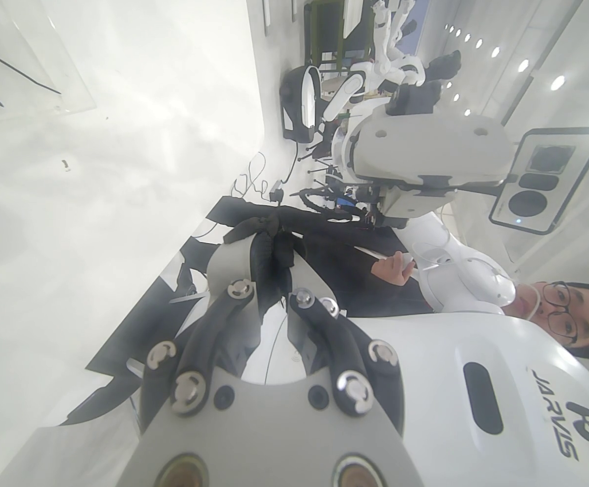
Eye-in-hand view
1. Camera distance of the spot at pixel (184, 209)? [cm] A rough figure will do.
41
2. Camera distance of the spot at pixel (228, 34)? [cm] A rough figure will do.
43
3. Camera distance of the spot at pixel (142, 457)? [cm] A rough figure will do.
5
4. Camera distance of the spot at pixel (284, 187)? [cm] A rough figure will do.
303
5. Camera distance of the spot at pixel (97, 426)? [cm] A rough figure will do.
92
